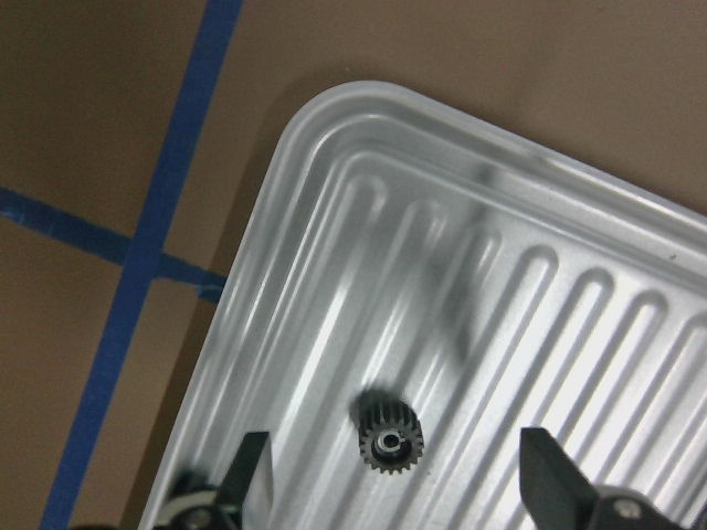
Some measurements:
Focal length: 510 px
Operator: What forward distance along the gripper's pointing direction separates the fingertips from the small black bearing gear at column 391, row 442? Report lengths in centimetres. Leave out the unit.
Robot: 1.0
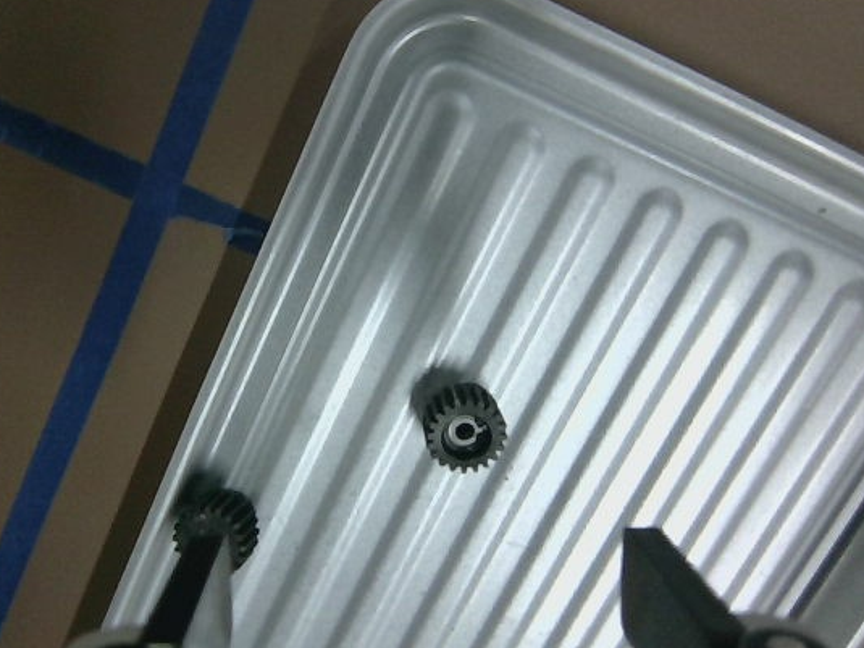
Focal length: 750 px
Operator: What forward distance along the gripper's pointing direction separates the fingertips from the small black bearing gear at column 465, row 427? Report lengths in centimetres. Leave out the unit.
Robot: 4.0
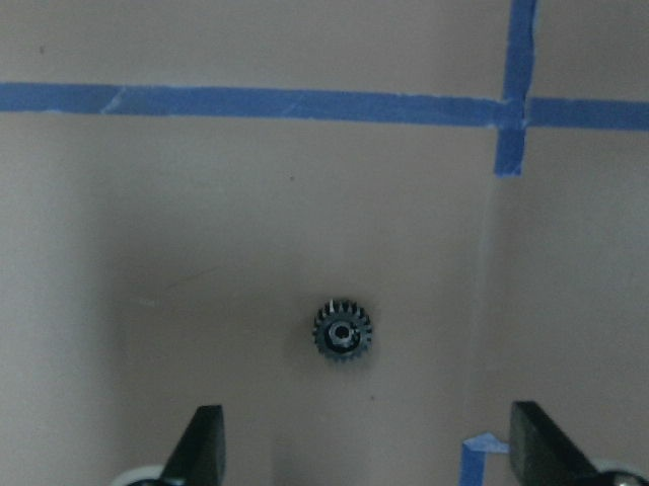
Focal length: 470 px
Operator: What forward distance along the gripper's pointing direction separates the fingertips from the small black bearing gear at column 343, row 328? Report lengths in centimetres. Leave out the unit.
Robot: 1.3
